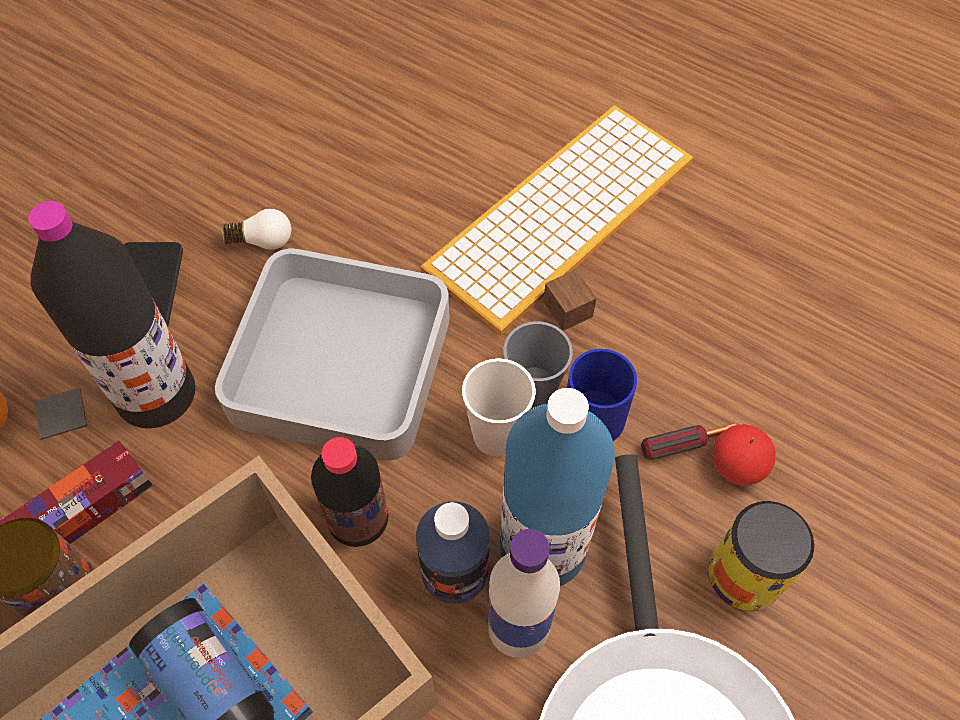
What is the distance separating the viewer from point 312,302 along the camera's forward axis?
1126 mm

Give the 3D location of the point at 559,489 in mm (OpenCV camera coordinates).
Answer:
(62, 101, 753)

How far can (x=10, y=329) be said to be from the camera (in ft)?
3.642

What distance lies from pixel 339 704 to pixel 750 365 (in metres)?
0.568

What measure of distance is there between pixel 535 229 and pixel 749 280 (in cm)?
26.1

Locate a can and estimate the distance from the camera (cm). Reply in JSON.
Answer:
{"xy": [760, 555], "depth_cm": 86.5}

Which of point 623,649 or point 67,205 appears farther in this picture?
point 67,205

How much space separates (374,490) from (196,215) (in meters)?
0.490

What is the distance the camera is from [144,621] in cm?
94.0

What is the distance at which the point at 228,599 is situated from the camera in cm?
95.1

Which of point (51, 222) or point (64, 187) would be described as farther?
point (64, 187)

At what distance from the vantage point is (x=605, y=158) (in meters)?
1.219

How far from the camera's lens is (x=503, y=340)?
1.104m

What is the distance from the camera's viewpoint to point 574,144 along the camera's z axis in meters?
1.230

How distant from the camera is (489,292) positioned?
3.676ft

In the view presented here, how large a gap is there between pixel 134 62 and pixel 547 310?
2.239ft

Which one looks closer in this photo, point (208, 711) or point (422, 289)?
point (208, 711)

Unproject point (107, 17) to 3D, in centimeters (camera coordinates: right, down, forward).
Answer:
(-52.7, -48.4, 136.9)

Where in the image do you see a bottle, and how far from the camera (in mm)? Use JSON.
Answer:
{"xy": [523, 596], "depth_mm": 788}
